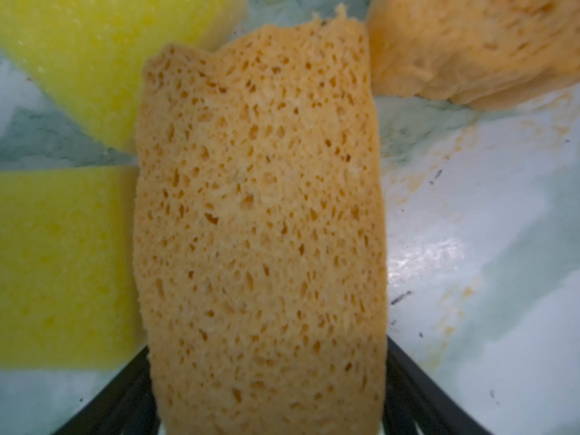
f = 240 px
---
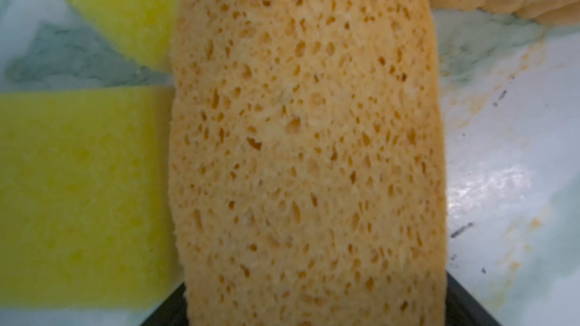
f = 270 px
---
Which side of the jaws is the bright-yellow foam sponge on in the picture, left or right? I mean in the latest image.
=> Left
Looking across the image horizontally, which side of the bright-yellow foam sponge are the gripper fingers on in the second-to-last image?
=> Right
